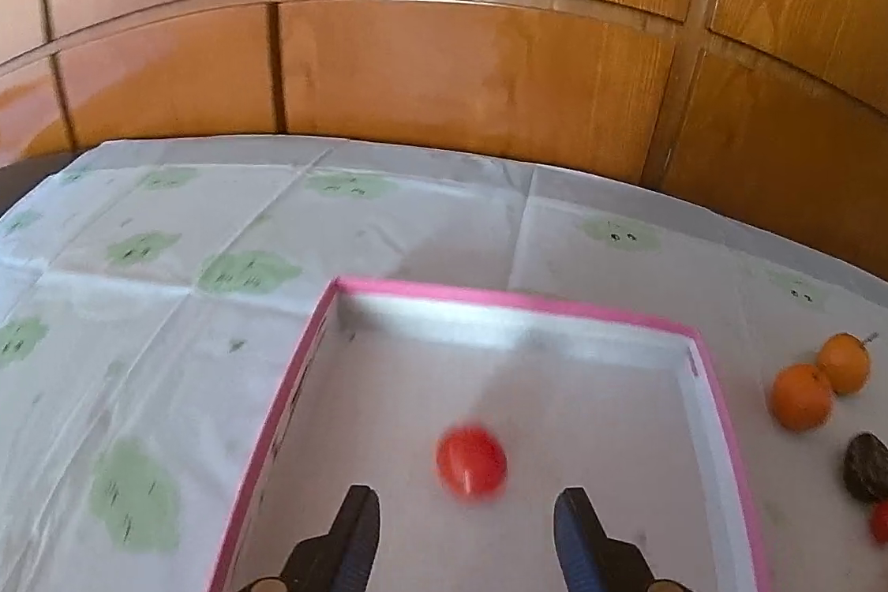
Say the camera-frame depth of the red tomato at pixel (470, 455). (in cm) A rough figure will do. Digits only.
18

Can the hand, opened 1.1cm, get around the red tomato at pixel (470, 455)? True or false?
False

